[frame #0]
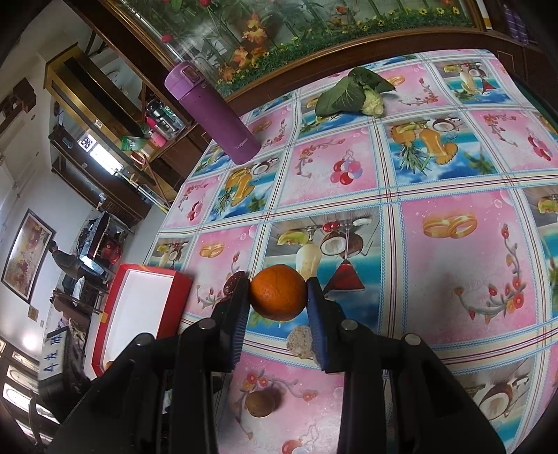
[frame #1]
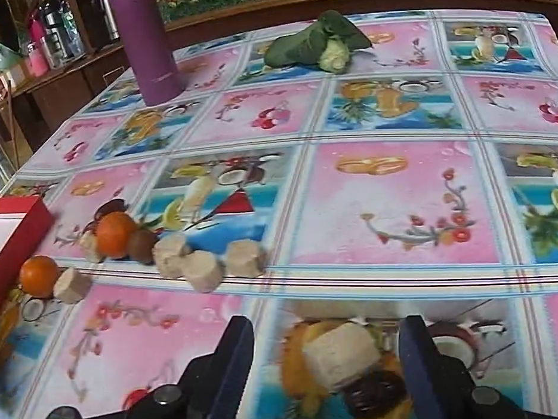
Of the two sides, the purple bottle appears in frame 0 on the left.
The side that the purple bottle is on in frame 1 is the left.
